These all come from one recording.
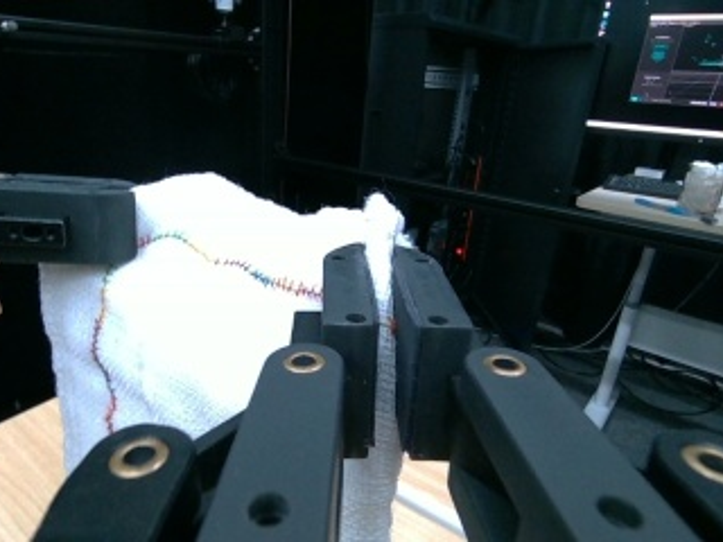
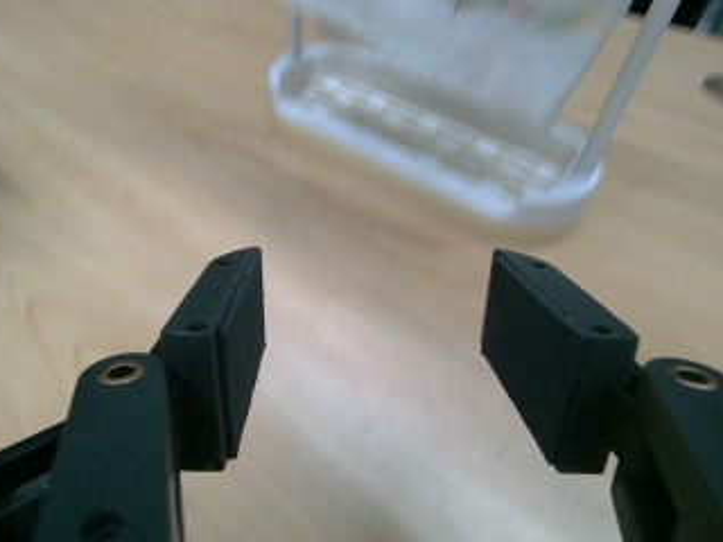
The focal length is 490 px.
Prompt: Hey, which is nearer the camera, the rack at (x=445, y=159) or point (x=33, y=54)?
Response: rack at (x=445, y=159)

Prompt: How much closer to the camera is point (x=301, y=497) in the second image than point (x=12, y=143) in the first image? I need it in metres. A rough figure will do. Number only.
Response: 0.82

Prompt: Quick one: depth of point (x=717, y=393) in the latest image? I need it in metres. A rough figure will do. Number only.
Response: 0.07

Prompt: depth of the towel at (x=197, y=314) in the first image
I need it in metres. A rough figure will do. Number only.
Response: 0.14

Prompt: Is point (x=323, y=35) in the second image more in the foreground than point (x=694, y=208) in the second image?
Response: no

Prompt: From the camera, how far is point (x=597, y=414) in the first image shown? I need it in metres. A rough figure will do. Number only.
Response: 1.55

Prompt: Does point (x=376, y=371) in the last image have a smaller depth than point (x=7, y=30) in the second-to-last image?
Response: yes

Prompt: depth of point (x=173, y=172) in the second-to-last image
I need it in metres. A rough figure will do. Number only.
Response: 1.29

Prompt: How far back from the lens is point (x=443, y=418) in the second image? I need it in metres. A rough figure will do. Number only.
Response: 0.16

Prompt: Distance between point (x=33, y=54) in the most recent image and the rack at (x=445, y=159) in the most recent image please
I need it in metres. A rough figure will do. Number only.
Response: 0.27

